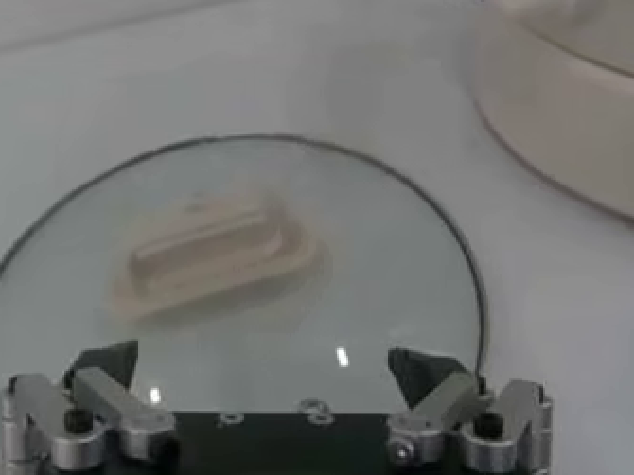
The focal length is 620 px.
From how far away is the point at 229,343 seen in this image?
32.5cm

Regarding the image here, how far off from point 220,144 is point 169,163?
3.9 centimetres

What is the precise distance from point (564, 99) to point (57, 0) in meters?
0.449

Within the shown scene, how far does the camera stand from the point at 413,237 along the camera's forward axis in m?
0.370

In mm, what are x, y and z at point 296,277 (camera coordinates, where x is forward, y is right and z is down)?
(352, -13, 22)

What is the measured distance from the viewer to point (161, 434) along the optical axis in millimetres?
148

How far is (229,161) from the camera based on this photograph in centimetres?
42.0

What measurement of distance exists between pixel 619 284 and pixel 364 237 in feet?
0.439

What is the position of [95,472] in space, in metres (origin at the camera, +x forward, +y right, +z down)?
(0.142, -0.052, 0.055)

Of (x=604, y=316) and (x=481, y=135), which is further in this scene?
(x=481, y=135)

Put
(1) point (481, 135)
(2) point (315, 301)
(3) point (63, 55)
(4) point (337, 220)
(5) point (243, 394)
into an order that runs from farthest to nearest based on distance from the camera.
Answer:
(3) point (63, 55) → (1) point (481, 135) → (4) point (337, 220) → (2) point (315, 301) → (5) point (243, 394)

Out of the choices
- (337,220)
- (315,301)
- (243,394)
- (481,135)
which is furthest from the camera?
(481,135)

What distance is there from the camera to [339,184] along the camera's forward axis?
40.2 centimetres

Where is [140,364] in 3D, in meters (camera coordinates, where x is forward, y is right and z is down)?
(0.318, -0.092, 0.066)

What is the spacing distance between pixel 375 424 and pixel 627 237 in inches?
10.21

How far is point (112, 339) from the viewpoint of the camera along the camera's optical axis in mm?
327

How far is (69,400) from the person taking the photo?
164 mm

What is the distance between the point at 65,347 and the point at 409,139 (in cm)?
26.1

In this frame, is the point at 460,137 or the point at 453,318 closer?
the point at 453,318

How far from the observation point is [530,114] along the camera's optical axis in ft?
1.255

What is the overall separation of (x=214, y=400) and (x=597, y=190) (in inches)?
9.45

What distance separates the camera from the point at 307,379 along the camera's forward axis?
0.312m

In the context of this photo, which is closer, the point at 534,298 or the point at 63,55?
the point at 534,298
